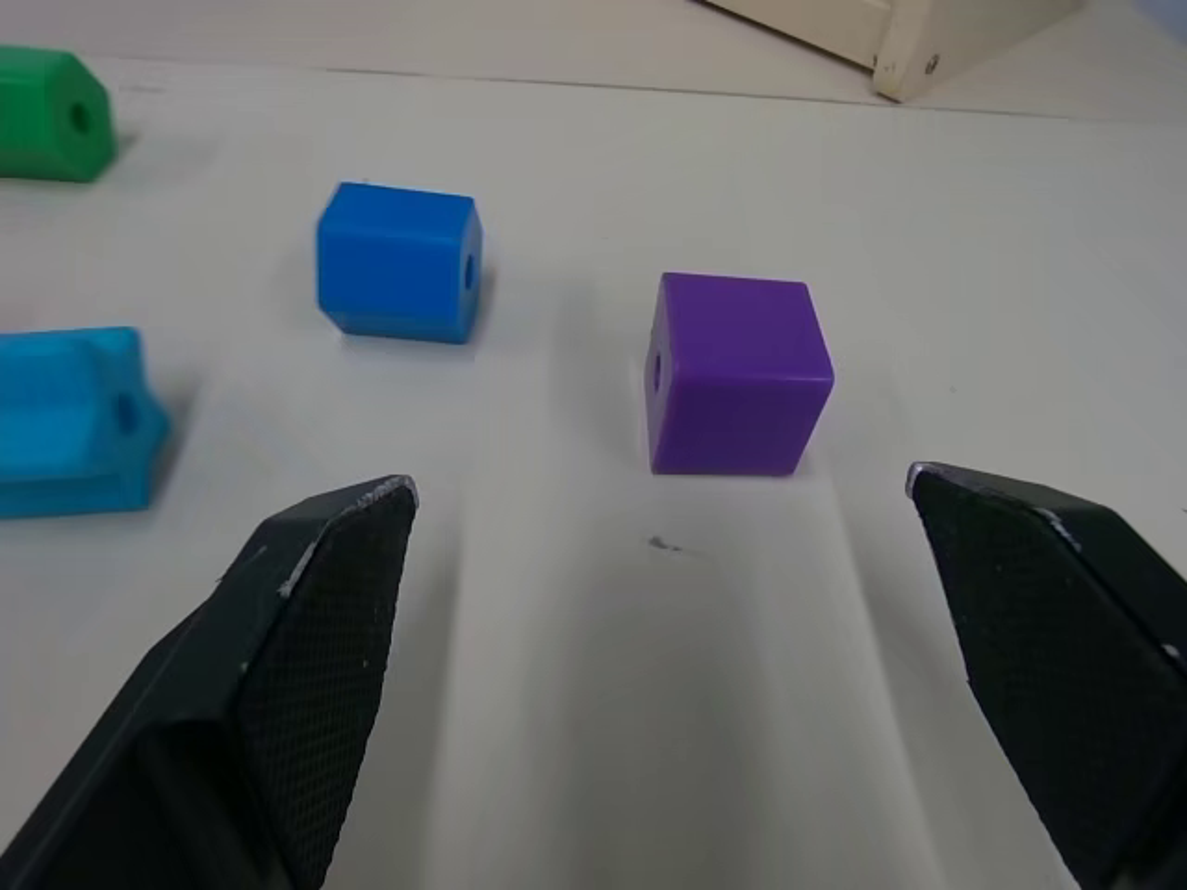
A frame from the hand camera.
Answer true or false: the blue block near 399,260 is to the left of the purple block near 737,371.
true

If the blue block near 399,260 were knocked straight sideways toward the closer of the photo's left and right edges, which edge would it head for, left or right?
left

